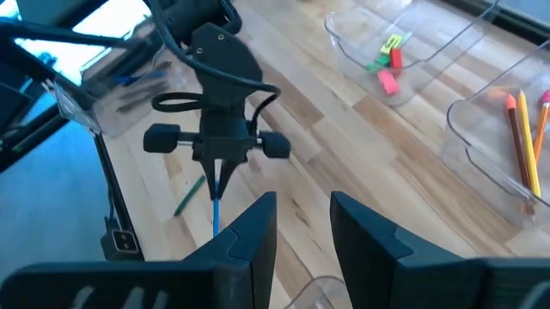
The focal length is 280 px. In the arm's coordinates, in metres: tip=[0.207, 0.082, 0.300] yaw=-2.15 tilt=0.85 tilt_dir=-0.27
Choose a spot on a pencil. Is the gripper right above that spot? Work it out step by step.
Pencil: at (526, 130)
Going straight down, the gripper lands at: (364, 262)
Error right in the image ≈ 0.238 m
Error up in the image ≈ 0.168 m
Image right, in the arm's axes = (cos(yaw), sin(yaw)) = (cos(-2.15), sin(-2.15)) = (-0.547, -0.837)
Image up, in the arm's axes = (-sin(yaw), cos(yaw)) = (0.837, -0.547)
Move = error right × image right + error up × image up = 0.238 × (-0.547, -0.837) + 0.168 × (0.837, -0.547) = (0.010, -0.291) m
Goal = tip + move = (0.207, 0.082) + (0.010, -0.291) = (0.217, -0.209) m
Length of the move = √(0.010² + (-0.291)²) = 0.291 m
Lined up (within 0.02 m)? 0.291 ≥ 0.02, so no
